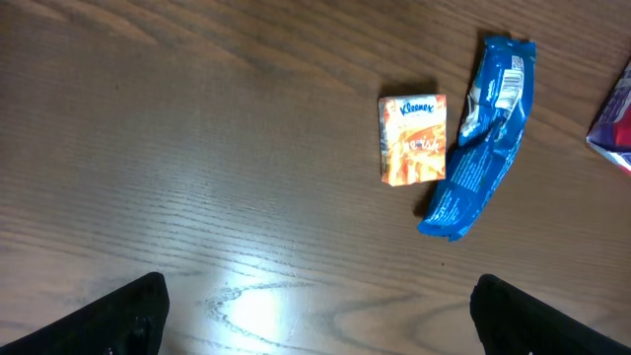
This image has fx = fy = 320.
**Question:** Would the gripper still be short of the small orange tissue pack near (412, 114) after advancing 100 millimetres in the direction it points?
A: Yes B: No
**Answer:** A

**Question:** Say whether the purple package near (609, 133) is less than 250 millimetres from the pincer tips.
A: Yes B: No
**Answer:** B

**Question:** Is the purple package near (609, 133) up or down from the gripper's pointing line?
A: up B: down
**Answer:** B

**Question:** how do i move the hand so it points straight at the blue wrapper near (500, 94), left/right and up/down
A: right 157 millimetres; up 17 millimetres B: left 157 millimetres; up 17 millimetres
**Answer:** A

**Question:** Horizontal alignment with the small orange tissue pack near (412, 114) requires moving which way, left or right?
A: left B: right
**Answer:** B

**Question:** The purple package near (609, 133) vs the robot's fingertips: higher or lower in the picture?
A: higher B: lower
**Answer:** A

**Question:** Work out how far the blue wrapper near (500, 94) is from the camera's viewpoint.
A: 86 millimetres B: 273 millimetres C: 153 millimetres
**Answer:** B

